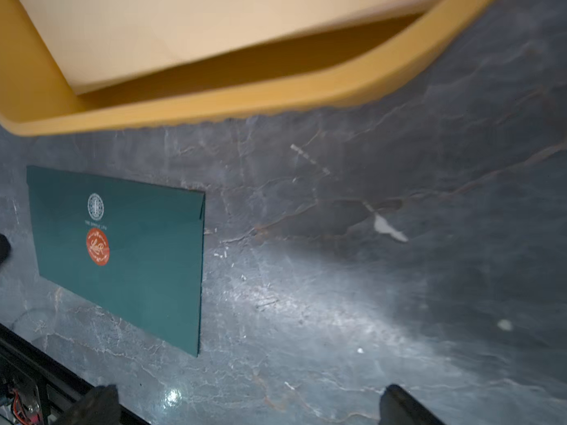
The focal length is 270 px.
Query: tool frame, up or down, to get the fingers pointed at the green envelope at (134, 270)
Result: It's down in the gripper's frame.
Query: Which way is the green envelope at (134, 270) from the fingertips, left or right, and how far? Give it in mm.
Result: Looks like 92 mm to the left.
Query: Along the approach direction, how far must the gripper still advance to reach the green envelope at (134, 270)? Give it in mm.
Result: It's 122 mm.
